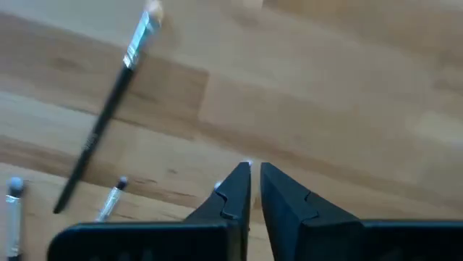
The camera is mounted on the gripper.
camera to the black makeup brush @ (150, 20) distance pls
13.2 cm

